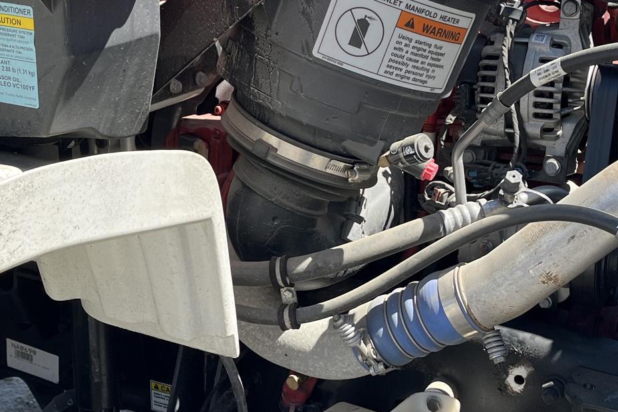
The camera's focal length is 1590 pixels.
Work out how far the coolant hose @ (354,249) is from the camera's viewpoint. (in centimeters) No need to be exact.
196 centimeters.

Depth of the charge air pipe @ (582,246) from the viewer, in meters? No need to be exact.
1.83 meters.

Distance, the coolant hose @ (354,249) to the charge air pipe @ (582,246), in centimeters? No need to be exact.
29 centimeters.

